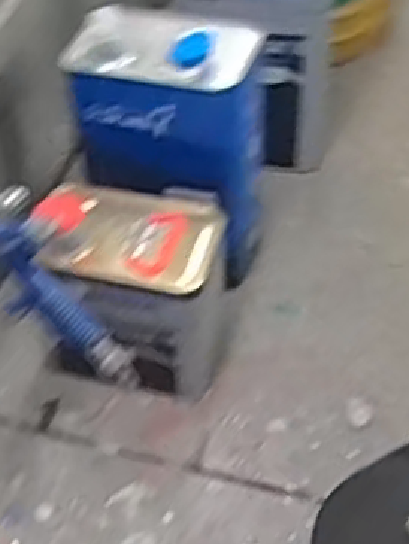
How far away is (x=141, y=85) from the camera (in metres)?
0.874

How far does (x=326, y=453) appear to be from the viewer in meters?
0.903

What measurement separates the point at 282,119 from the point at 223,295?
265 mm

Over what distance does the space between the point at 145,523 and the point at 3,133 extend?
1.511 feet

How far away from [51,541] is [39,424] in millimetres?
134

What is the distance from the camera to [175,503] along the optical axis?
86.6 cm

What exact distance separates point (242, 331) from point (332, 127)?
12.98 inches

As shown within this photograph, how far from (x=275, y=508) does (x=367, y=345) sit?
0.731 ft

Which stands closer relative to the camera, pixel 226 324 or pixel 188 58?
pixel 188 58

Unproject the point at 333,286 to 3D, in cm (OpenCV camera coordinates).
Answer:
(13.7, 1.6, 105.6)

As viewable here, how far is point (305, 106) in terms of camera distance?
1.160 m

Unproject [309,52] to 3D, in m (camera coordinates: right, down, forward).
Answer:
(0.116, -0.246, 1.095)

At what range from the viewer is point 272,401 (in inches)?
37.05

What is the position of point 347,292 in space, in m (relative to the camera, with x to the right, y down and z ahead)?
(0.150, 0.022, 1.053)

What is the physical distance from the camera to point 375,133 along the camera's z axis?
1217 mm

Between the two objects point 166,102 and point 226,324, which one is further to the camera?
point 226,324

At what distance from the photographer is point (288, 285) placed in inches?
40.94

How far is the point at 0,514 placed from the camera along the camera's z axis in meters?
0.862

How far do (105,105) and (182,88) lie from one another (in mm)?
84

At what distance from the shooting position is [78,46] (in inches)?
34.95
